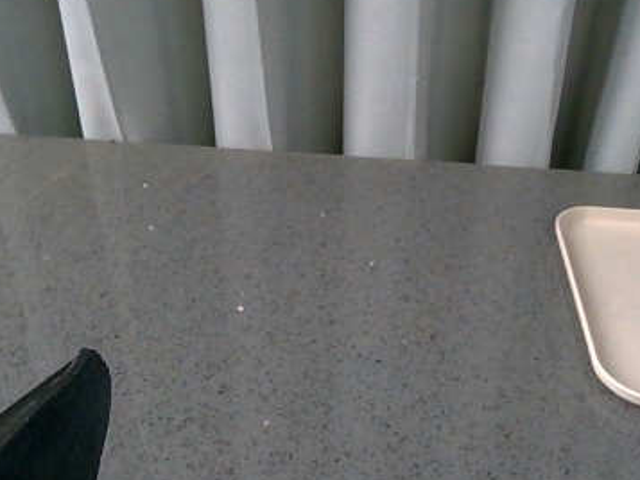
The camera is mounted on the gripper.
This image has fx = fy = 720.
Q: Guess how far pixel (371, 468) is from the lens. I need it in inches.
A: Approx. 14.9 inches.
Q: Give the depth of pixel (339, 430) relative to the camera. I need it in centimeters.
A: Approx. 40.0 centimeters.
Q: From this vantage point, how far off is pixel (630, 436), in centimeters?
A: Approx. 39.7 centimeters.
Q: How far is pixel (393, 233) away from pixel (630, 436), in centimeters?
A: Approx. 24.5 centimeters.
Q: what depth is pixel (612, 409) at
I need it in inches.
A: Approx. 16.3 inches.
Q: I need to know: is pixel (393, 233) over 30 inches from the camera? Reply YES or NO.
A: NO.
